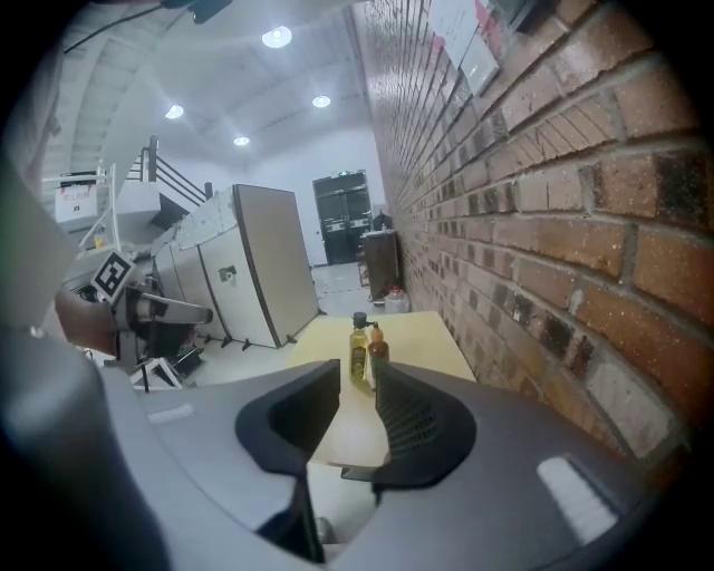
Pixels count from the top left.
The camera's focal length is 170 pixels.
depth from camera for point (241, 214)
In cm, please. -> 140.9 cm
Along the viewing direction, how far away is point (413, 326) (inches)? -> 26.2 in
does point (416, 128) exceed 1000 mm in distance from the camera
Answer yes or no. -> no
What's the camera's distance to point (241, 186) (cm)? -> 136.4 cm
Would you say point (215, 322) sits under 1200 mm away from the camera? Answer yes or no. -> no
